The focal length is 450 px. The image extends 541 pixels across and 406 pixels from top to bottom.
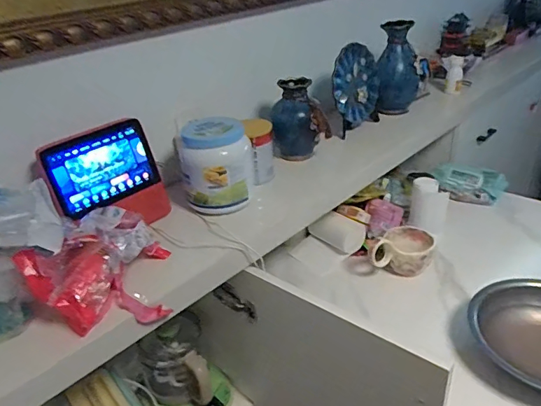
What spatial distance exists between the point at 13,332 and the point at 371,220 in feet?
2.722

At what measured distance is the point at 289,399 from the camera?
3.774ft

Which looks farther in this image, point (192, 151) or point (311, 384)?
point (311, 384)

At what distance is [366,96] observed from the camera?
4.230 feet

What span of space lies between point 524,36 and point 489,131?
37.03 inches

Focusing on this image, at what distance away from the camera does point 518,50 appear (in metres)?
2.174

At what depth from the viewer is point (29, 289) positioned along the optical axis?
639mm

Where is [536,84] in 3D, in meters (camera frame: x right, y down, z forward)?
(1.217, -0.544, 2.116)

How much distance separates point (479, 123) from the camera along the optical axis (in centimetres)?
163.0

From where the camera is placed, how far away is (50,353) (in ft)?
1.969

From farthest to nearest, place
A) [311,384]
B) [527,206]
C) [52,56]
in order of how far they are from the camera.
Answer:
[527,206]
[311,384]
[52,56]

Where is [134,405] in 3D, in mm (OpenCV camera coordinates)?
(-277, 411, 899)

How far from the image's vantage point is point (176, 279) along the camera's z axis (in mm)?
729

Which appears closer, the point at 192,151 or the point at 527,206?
the point at 192,151

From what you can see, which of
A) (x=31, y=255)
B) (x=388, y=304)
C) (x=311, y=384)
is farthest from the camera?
(x=311, y=384)

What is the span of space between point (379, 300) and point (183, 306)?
497mm

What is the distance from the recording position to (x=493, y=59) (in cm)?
205.7

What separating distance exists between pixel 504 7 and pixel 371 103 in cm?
156.6

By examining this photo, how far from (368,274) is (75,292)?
0.699 metres

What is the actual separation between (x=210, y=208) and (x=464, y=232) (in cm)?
72.8

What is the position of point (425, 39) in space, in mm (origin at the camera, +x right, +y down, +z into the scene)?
(620, -657, 1837)

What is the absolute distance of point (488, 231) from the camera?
1.229 metres

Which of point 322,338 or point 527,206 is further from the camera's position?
point 527,206
